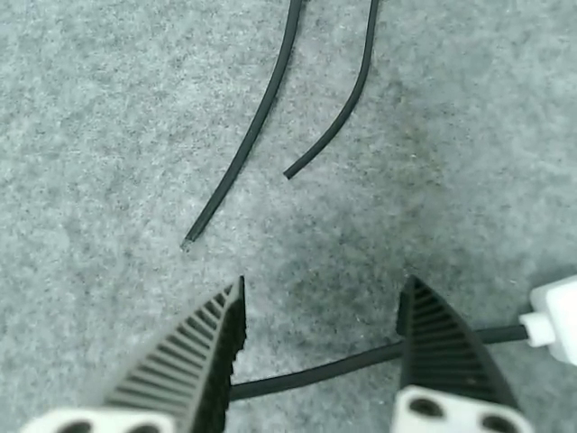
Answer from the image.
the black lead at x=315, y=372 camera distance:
5.9 inches
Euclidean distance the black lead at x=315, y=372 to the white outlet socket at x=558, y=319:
3.4 inches
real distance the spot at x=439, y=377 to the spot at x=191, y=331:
2.2 inches
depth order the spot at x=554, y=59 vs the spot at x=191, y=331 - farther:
the spot at x=554, y=59
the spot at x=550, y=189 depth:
6.2 inches
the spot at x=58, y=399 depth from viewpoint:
6.4 inches
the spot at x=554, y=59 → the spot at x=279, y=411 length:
6.7 inches
